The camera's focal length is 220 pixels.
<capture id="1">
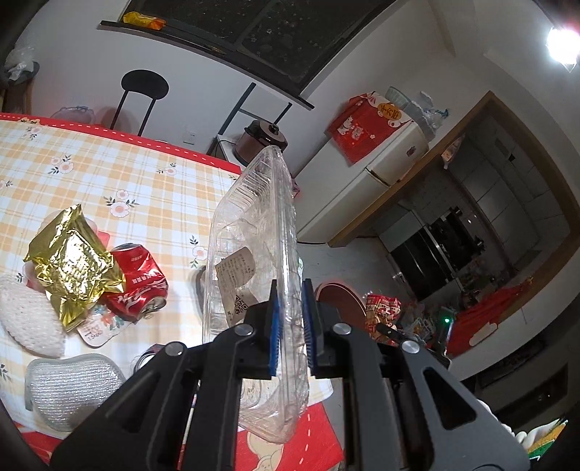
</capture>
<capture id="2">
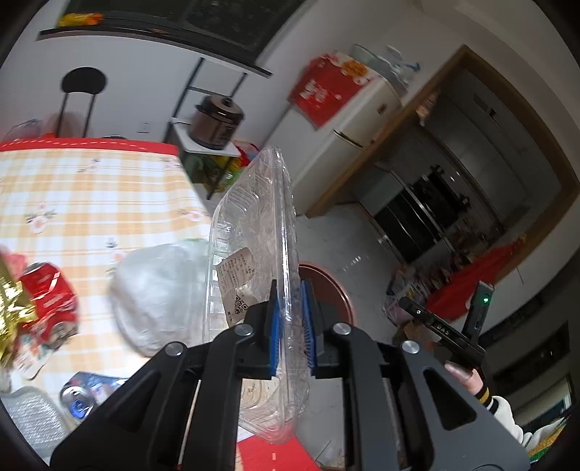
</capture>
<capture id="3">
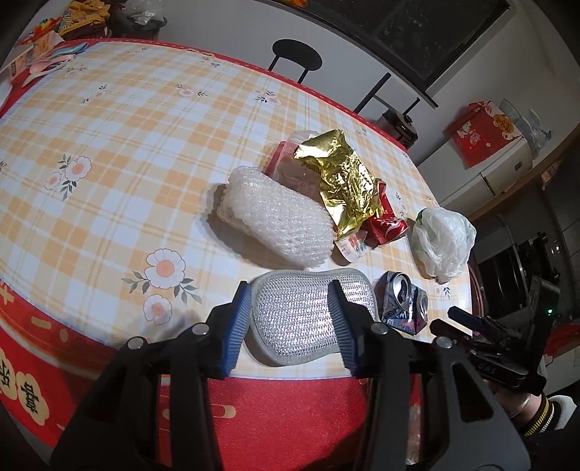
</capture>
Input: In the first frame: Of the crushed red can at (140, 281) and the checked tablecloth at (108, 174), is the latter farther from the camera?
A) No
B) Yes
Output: B
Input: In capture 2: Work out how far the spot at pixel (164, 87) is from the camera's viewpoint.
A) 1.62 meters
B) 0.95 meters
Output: B
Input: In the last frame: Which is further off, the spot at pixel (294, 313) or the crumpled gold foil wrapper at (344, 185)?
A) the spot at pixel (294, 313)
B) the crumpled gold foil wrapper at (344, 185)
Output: B
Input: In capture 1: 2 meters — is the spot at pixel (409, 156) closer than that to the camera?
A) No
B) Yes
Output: B
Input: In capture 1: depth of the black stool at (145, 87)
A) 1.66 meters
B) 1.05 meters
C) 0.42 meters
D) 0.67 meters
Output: D
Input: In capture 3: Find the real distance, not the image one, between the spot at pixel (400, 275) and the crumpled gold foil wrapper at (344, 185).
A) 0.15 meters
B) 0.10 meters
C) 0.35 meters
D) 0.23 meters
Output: A
